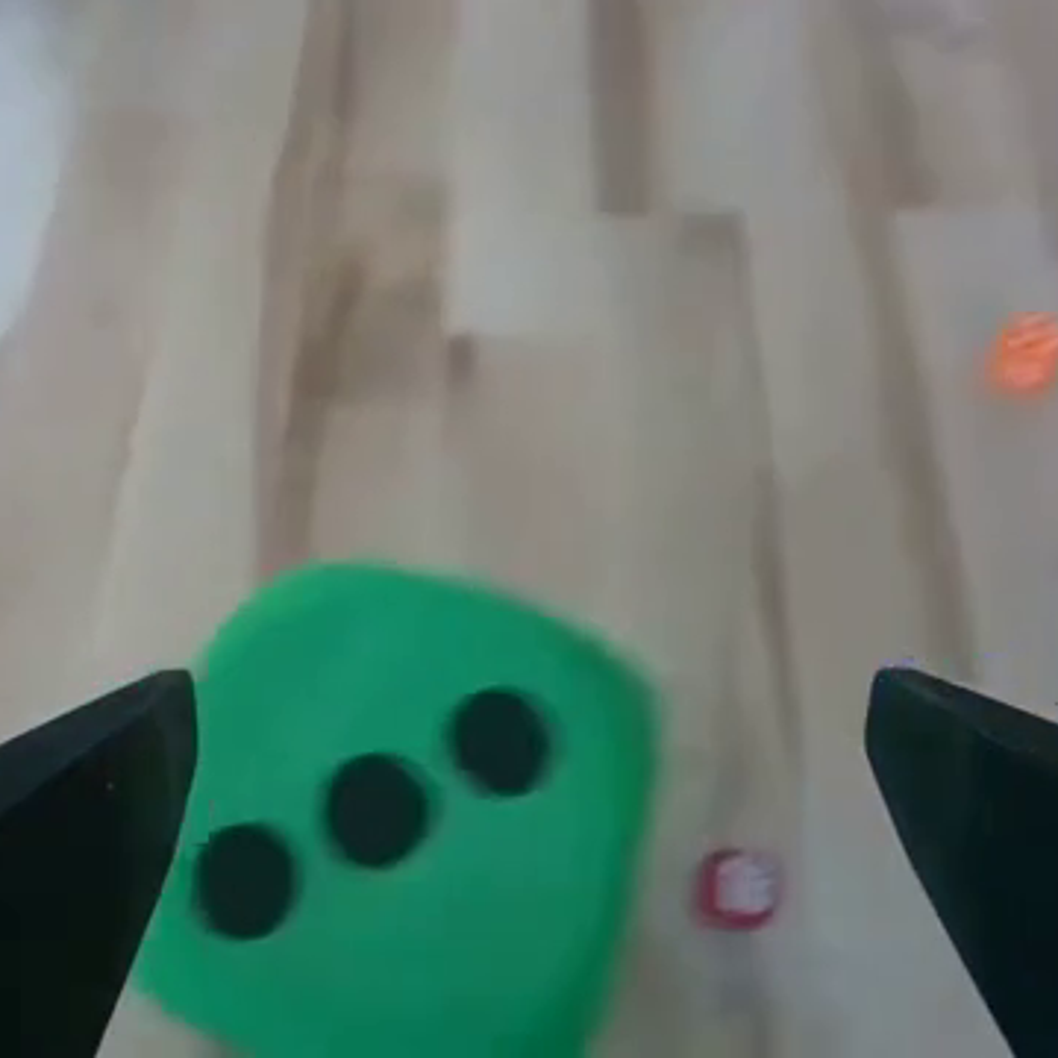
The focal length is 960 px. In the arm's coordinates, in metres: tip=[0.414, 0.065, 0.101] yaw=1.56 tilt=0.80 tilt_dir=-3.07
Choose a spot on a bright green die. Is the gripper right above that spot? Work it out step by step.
Bright green die: at (395, 906)
Spot straight below the gripper: (540, 772)
Error right in the image ≈ -0.022 m
Error up in the image ≈ -0.019 m
Image right, in the arm's axes = (cos(yaw), sin(yaw)) = (cos(1.56), sin(1.56)) = (0.011, 1.000)
Image up, in the arm's axes = (-sin(yaw), cos(yaw)) = (-1.000, 0.011)
Move = error right × image right + error up × image up = -0.022 × (0.011, 1.000) + (-0.019) × (-1.000, 0.011) = (0.019, -0.022) m
Goal = tip + move = (0.414, 0.065) + (0.019, -0.022) = (0.433, 0.043) m
Distance to move = √(0.019² + (-0.022)²) = 0.029 m
Lined up (within 0.02 m)? 0.029 ≥ 0.02, so no
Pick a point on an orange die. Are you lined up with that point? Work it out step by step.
Orange die: at (1035, 339)
Spot straight below the gripper: (540, 772)
Error right in the image ≈ 0.134 m
Error up in the image ≈ 0.123 m
Image right, in the arm's axes = (cos(yaw), sin(yaw)) = (cos(1.56), sin(1.56)) = (0.011, 1.000)
Image up, in the arm's axes = (-sin(yaw), cos(yaw)) = (-1.000, 0.011)
Move = error right × image right + error up × image up = 0.134 × (0.011, 1.000) + 0.123 × (-1.000, 0.011) = (-0.122, 0.135) m
Goal = tip + move = (0.414, 0.065) + (-0.122, 0.135) = (0.292, 0.200) m
Distance to move = √((-0.122)² + 0.135²) = 0.182 m
Lined up (within 0.02 m)? 0.182 ≥ 0.02, so no
